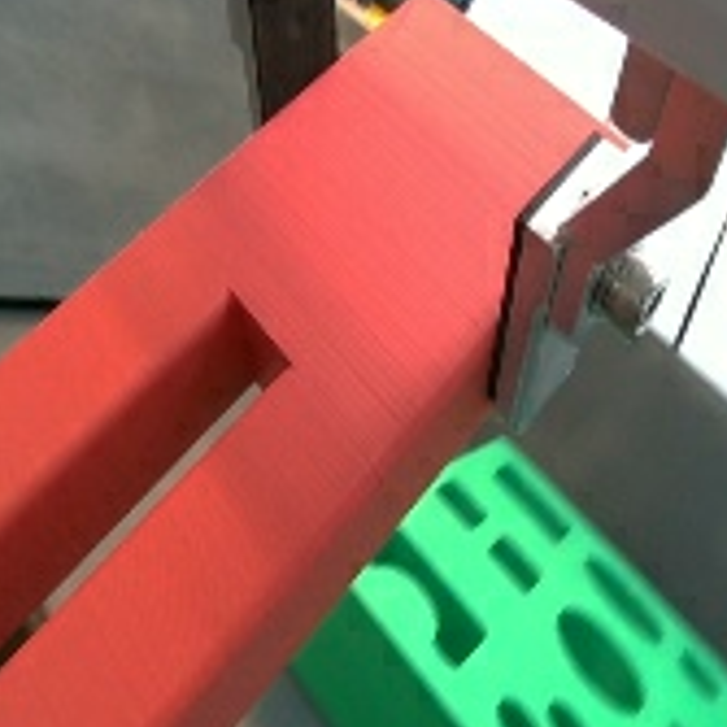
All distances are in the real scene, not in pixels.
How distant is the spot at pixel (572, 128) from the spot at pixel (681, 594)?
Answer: approx 0.423 m
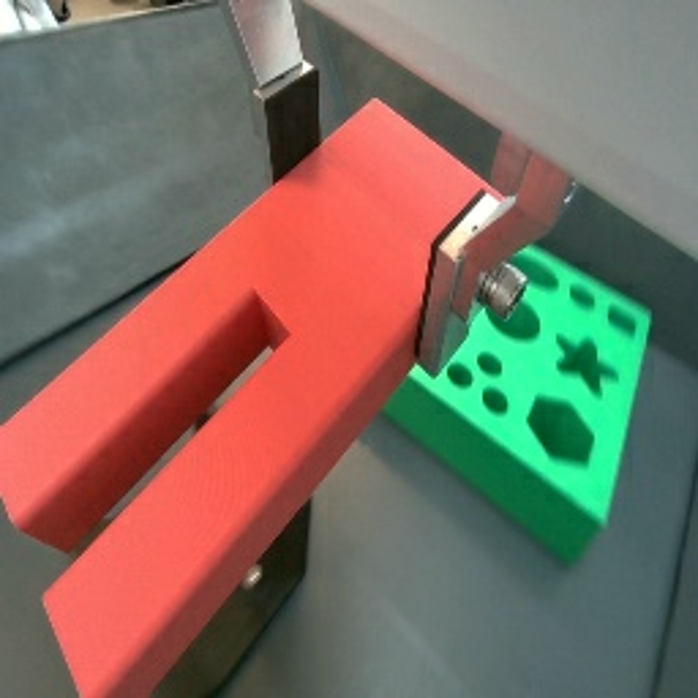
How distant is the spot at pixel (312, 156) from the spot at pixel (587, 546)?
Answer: approx 0.320 m
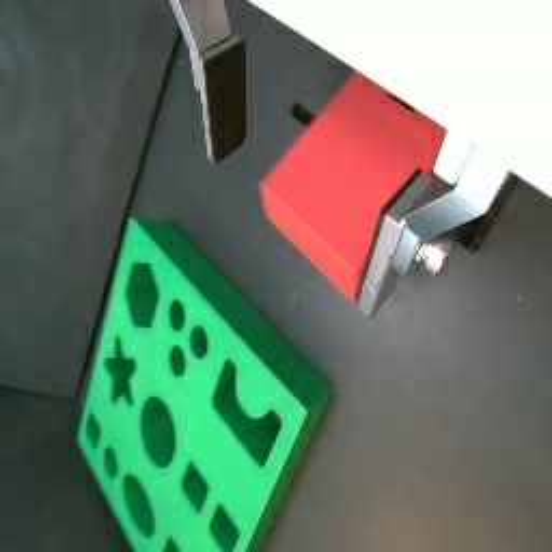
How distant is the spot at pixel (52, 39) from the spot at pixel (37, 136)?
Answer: approx 0.079 m
